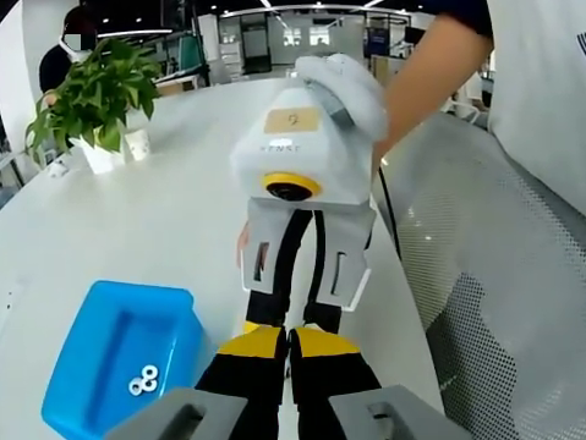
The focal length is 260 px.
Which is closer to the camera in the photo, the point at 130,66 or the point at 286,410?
the point at 286,410

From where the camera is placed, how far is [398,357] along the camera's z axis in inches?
7.56

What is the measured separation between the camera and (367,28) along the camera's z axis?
442.1 cm

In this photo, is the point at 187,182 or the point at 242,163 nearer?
the point at 242,163

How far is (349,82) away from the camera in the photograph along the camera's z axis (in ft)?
0.344

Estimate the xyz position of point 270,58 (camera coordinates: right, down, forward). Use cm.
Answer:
(-47.8, -366.1, 501.1)

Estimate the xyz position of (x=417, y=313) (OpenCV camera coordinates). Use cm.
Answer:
(12.5, 9.4, 22.5)

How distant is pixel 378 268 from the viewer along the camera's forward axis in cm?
27.7

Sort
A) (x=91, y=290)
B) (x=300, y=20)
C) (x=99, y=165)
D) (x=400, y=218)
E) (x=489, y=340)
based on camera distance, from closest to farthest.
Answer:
(x=489, y=340) < (x=91, y=290) < (x=400, y=218) < (x=99, y=165) < (x=300, y=20)

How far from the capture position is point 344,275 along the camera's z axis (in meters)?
0.154

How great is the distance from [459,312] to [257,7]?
6.334 m

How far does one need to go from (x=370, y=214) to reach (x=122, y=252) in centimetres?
33.5

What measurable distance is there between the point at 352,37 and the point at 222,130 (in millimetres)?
5751

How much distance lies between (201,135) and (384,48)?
5.837 m

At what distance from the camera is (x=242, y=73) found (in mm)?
5210

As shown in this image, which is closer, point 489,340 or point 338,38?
point 489,340

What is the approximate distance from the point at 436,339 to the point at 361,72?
24.5cm

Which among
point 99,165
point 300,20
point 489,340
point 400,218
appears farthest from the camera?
point 300,20

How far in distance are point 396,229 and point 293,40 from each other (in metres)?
5.997

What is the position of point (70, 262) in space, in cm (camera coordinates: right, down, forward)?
(-35.0, 7.0, 29.1)

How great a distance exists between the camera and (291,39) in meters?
4.763

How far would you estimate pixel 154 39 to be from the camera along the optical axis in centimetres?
407.0

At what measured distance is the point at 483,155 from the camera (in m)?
0.221
